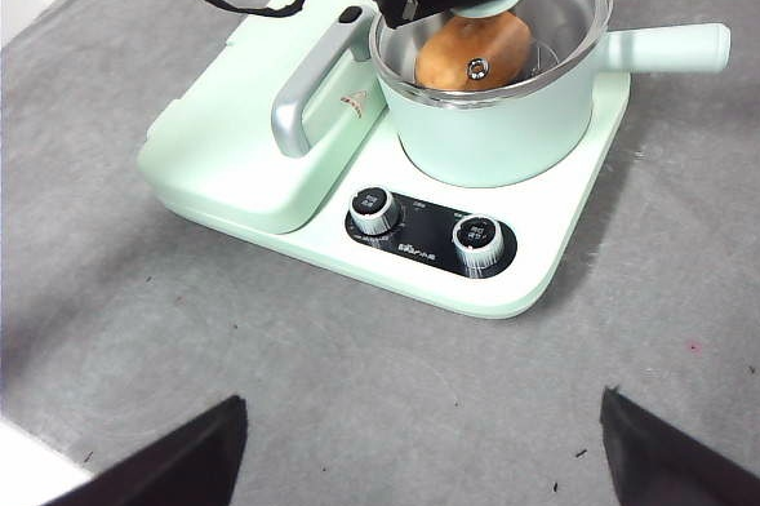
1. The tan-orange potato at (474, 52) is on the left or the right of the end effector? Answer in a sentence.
To center on the tan-orange potato at (474, 52), the arm must translate right.
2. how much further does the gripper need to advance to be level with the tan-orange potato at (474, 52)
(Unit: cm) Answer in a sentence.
Along the gripper's pointing direction, the tan-orange potato at (474, 52) lies ahead of the fingertips by 31.0 cm.
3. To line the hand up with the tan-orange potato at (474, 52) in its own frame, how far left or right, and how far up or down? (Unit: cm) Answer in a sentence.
It's 3.3 cm to the right and 6.9 cm up in the gripper's frame.
